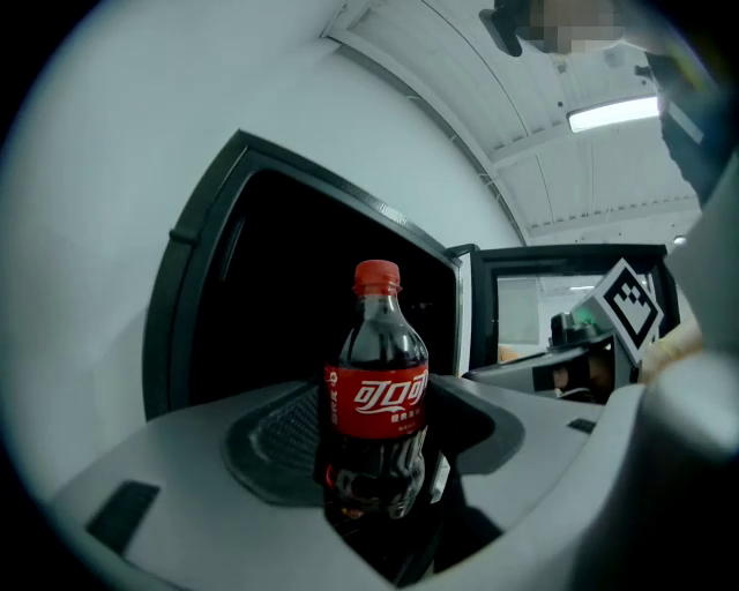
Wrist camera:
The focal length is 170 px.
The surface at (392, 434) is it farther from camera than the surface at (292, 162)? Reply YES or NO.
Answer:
NO
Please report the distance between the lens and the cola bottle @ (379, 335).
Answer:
78 mm
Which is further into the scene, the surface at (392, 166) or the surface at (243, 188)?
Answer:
the surface at (392, 166)
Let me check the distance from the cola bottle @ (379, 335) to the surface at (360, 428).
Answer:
43 mm
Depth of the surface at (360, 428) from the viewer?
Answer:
65 mm
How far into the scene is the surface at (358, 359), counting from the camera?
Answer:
72 mm
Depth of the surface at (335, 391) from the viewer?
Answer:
73 mm
